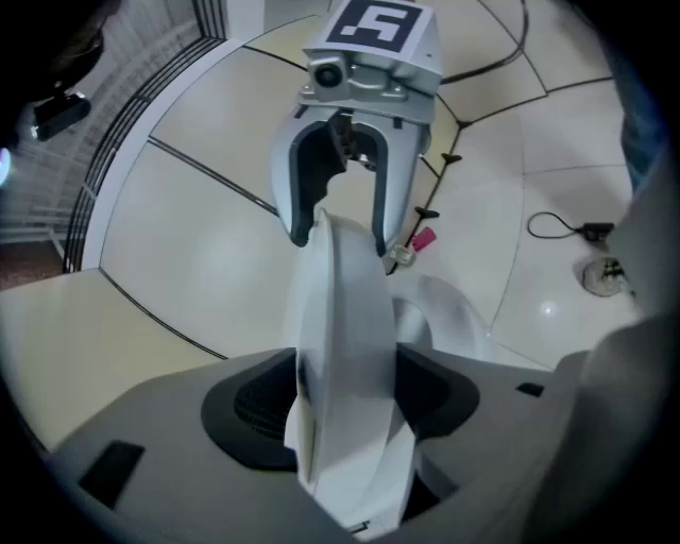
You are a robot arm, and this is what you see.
How far away does the surface at (x=265, y=324) sit from the point where this was shot? Answer in a sentence.
=> The depth is 81.2 cm.
Tell me the distance from the viewpoint to the surface at (x=216, y=356). Answer in a sentence.
=> It's roughly 72.2 cm from the lens.
Under 49 cm from the camera, the surface at (x=429, y=177)? (yes/no)
=> No.
what is distance of the surface at (x=356, y=219) to the camera
Tell me briefly.
=> 88.6 cm.
